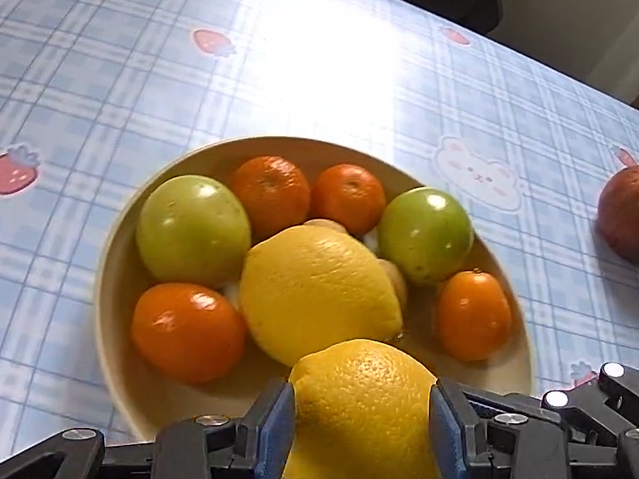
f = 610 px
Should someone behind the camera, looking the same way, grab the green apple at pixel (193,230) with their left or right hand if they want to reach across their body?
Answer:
Right.
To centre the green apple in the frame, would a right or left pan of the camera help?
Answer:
Left.
